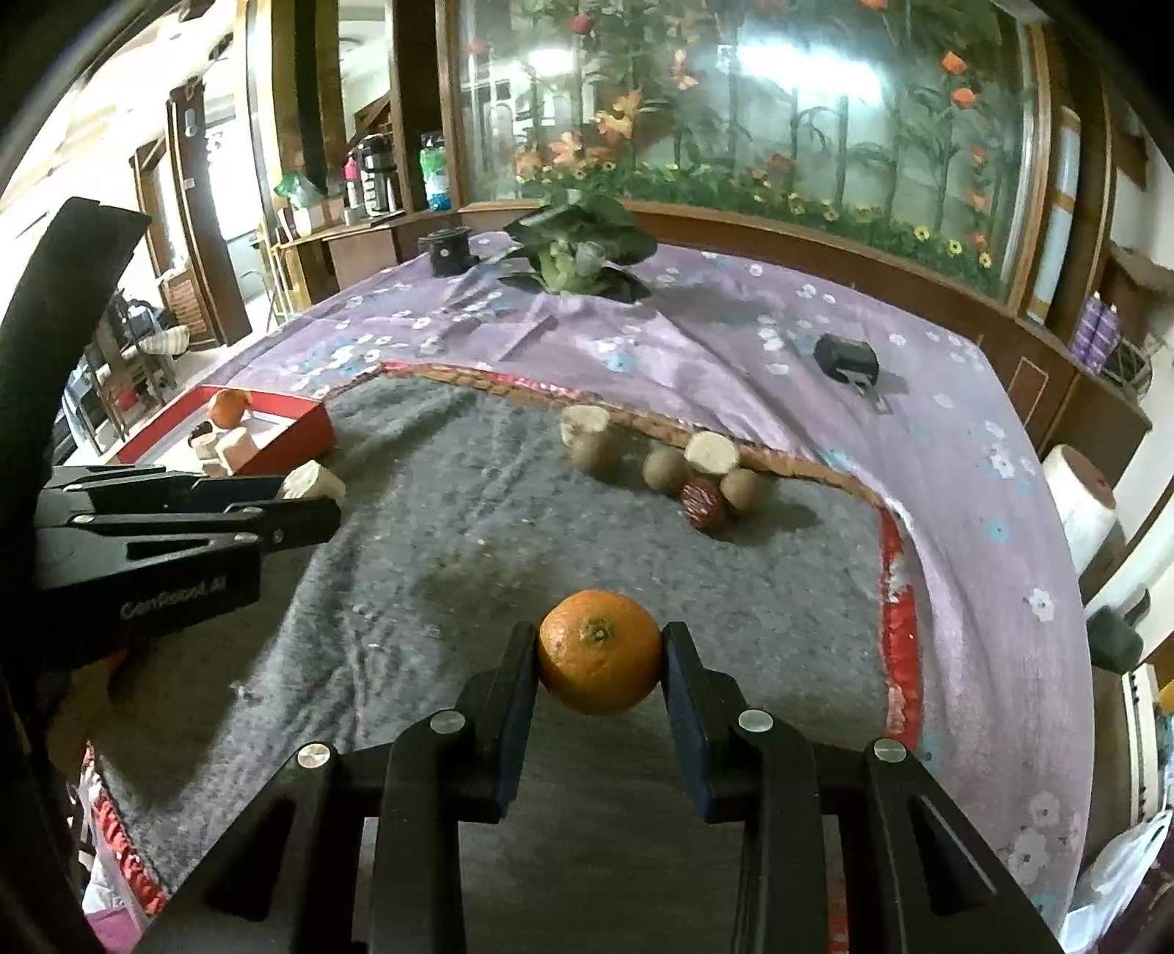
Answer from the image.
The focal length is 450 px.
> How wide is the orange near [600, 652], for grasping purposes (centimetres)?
About 3.1 cm across.
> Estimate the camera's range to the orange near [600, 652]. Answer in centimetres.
Somewhere near 10.4 cm.
